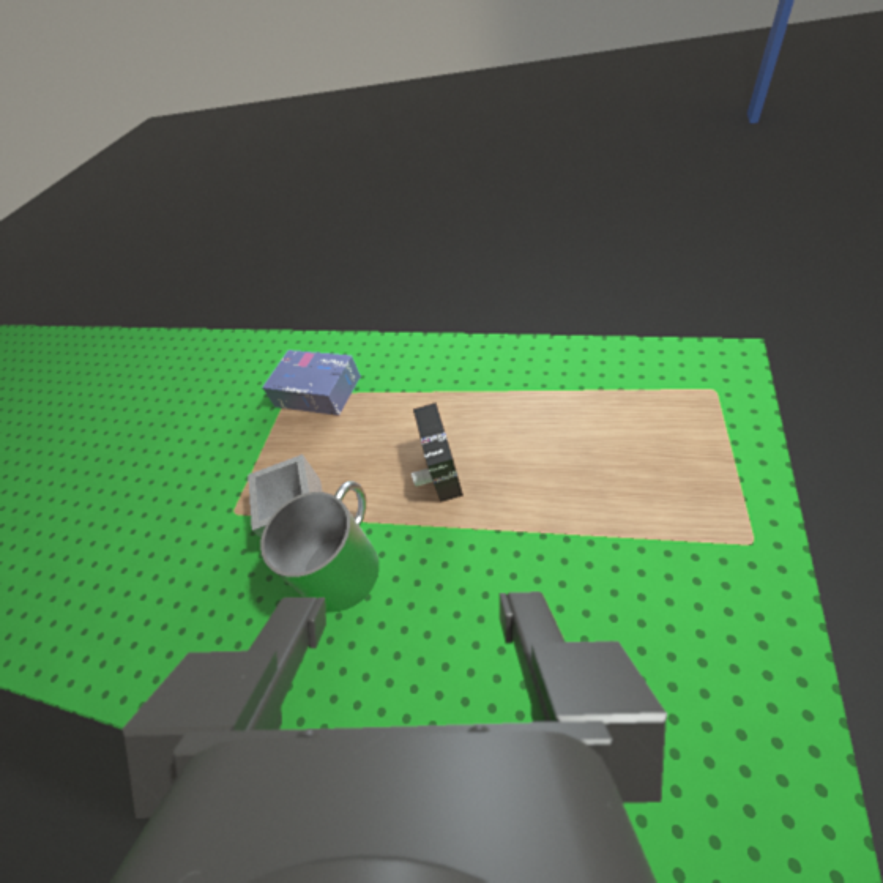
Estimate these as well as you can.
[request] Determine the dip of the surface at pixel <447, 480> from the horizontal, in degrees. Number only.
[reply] 90
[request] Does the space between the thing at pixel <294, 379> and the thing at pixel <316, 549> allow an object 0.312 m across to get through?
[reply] No.
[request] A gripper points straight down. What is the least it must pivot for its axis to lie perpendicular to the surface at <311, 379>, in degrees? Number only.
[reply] 0
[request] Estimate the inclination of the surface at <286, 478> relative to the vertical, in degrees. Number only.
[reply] 0
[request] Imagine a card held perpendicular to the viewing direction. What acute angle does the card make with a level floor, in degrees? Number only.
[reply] 39
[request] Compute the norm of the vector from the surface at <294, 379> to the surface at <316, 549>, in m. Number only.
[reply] 0.259
